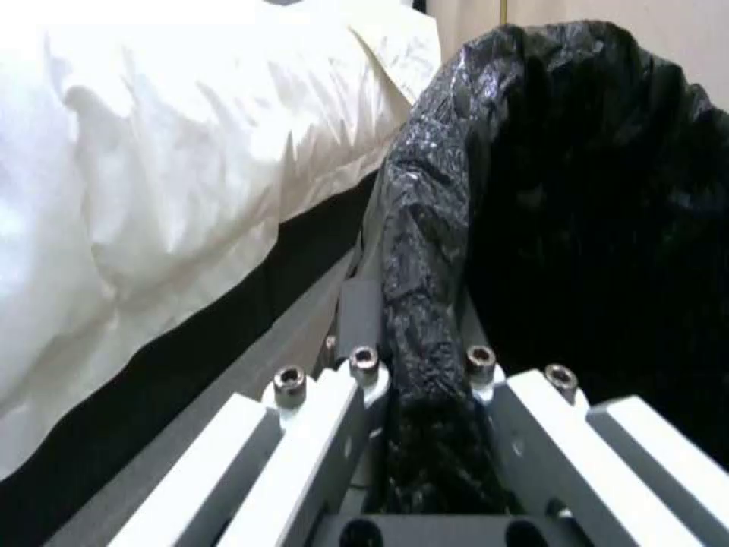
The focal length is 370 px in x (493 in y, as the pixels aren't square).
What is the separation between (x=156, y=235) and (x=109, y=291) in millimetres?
51

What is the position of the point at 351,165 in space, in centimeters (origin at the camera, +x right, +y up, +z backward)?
(-2.7, 15.8, -71.6)

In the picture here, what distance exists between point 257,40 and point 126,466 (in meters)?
0.391

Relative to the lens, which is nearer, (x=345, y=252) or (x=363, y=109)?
(x=363, y=109)

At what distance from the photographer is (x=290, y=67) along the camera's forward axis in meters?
0.516

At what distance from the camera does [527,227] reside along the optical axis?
0.604 ft

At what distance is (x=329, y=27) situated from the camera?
2.110 feet

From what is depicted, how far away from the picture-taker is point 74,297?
28.0cm

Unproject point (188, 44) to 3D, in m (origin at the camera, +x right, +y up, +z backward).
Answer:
(-0.174, 0.170, -0.362)

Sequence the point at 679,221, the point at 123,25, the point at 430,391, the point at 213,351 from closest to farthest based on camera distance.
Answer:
the point at 430,391
the point at 679,221
the point at 123,25
the point at 213,351

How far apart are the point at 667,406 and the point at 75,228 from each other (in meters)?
0.399

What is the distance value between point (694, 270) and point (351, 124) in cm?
56.4

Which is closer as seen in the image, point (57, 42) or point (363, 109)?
point (57, 42)

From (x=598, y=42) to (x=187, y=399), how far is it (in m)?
0.455

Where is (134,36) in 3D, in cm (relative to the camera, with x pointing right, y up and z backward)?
(-19.7, 15.2, -31.1)

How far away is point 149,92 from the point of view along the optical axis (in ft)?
1.049

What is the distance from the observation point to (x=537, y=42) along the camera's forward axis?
0.469 feet

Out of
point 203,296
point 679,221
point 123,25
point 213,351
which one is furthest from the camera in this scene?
point 213,351

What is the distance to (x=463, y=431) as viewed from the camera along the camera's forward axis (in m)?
0.084

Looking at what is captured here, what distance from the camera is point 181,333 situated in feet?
1.352

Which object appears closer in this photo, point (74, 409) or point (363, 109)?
point (74, 409)

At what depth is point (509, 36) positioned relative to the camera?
5.53 inches

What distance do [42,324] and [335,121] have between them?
455 millimetres
